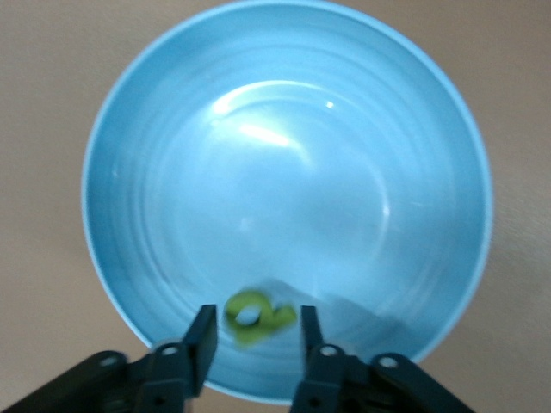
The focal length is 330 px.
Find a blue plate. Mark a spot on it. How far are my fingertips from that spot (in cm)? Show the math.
Where the fingertips would meet: pixel (257, 336), depth ~ 16.4 cm
Blue plate: pixel (284, 154), depth ~ 17.3 cm
Ahead = object depth - fingertip depth = 17.3 - 16.4 = 0.9 cm
Right of the fingertips ~ 1.4 cm
Down from the fingertips ~ -9.1 cm
Straight-line distance = sqrt(ahead**2 + right**2 + down**2) = sqrt(0.9**2 + 1.4**2 + (-9.1)**2) = 9.3 cm
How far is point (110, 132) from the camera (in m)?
0.166
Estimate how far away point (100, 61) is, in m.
0.183
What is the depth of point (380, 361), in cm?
10.9
